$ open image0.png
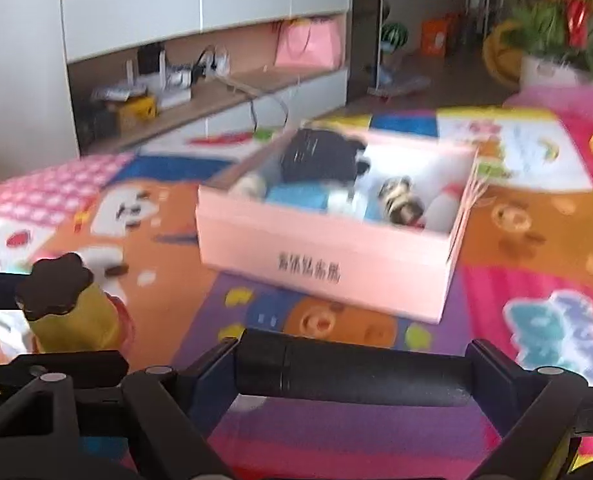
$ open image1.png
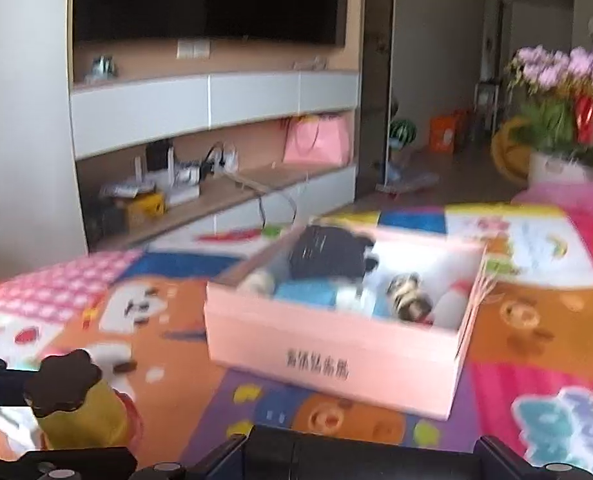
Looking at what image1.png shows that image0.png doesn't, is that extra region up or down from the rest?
up
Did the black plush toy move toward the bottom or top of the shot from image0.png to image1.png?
bottom
